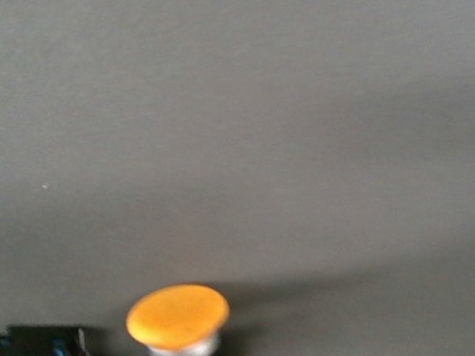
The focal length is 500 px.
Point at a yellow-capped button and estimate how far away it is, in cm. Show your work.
Pixel: (175, 317)
Edges: (131, 335), (223, 298)
Size in the image = sqrt((223 - 131)^2 + (335 - 298)^2) = 99 px
Actual size: about 3.9 cm
Depth = focal length * actual size / size in the image = 500 * 3.9 / 99 = 19.7 cm
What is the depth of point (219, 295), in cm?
21.9
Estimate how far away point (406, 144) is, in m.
0.203
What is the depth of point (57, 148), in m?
0.202
